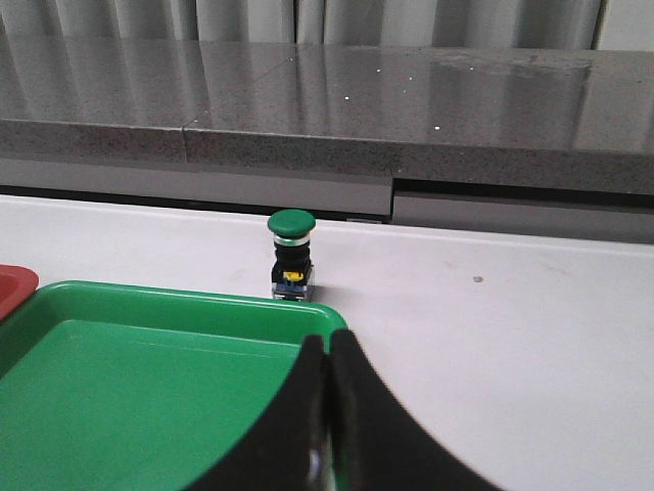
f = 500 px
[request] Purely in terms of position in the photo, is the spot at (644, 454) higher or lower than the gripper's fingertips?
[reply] lower
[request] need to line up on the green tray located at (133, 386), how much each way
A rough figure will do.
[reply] left 5 in, then down 6 in
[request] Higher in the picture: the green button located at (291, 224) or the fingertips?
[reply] the green button located at (291, 224)
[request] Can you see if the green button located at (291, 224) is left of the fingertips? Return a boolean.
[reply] true
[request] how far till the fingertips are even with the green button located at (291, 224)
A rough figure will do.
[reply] about 11 in
